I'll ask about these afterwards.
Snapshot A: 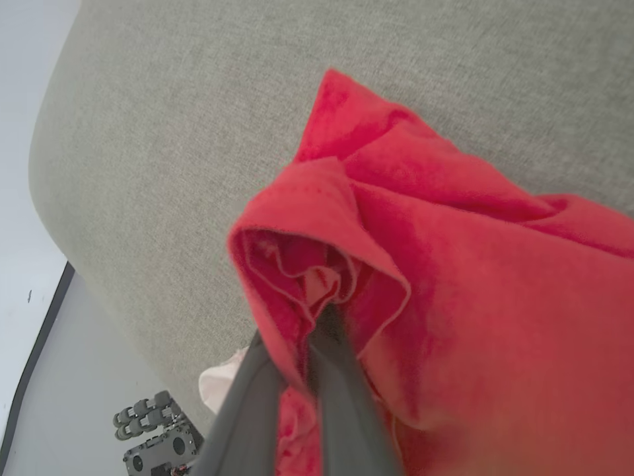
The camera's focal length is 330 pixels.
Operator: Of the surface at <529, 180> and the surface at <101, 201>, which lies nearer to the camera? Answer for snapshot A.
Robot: The surface at <529, 180>.
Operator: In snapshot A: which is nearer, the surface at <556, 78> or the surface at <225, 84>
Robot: The surface at <556, 78>.
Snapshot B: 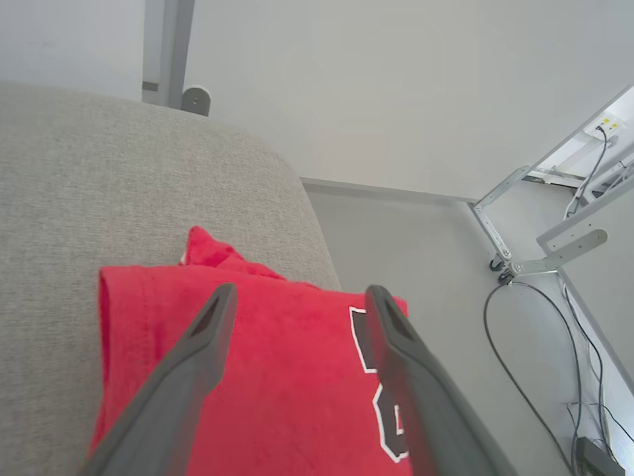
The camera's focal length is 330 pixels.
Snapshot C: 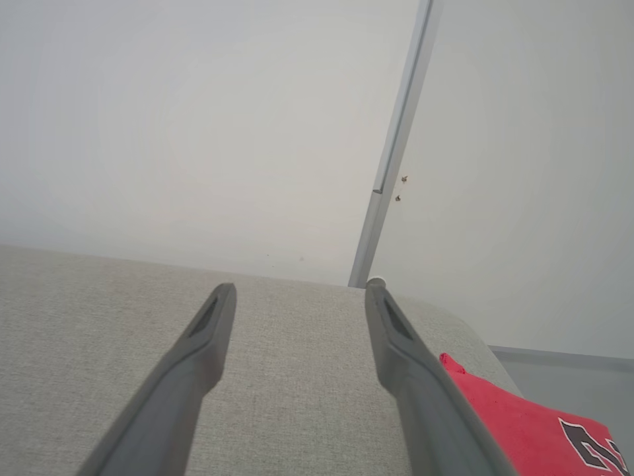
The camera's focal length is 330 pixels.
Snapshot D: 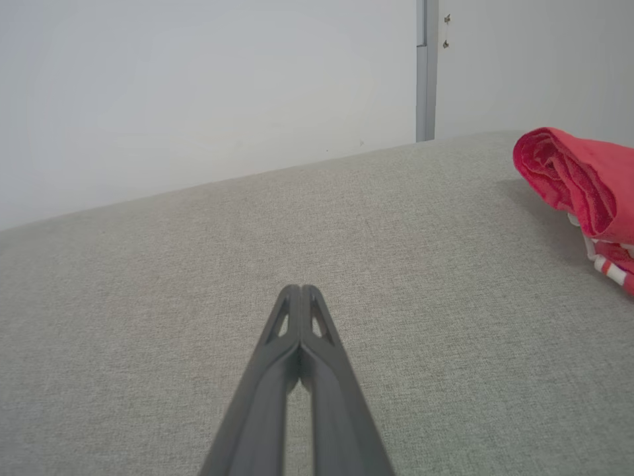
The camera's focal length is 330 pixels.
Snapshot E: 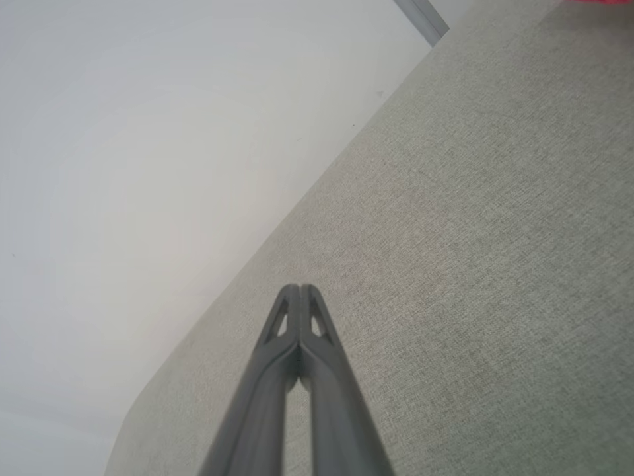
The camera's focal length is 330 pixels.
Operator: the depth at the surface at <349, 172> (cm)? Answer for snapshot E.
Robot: 35.2 centimeters.
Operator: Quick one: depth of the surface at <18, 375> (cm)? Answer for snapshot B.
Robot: 14.7 centimeters.
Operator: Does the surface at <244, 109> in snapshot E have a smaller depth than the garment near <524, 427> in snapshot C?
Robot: No.
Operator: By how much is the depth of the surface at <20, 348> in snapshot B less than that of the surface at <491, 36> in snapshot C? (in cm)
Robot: 39.6 centimeters.
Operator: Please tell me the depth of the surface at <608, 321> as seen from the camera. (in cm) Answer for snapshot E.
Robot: 13.1 centimeters.
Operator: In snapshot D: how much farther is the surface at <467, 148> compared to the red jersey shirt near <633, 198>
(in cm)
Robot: 20.0 centimeters.
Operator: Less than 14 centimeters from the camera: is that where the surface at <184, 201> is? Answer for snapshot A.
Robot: No.
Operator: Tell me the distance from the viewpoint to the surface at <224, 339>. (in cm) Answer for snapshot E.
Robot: 39.3 centimeters.
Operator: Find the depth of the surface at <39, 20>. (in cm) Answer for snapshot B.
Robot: 31.6 centimeters.
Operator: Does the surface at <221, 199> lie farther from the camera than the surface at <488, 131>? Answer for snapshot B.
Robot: No.
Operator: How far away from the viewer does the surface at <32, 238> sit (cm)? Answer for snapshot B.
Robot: 18.5 centimeters.
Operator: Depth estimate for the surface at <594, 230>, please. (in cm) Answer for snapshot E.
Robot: 14.8 centimeters.
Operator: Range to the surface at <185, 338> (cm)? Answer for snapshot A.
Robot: 20.7 centimeters.
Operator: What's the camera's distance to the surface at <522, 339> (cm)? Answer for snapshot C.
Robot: 85.2 centimeters.
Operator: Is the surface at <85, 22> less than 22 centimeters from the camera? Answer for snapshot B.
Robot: No.
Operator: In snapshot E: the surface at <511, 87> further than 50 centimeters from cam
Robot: No.
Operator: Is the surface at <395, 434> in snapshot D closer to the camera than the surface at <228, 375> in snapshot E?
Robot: Yes.
